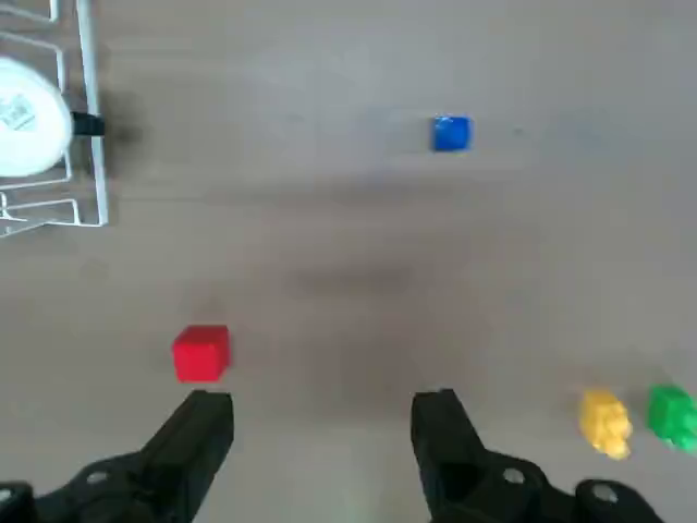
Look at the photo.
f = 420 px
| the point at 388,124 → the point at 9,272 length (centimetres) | 46.9 |
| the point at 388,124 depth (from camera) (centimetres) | 44.4 |
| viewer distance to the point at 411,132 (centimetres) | 44.6 |
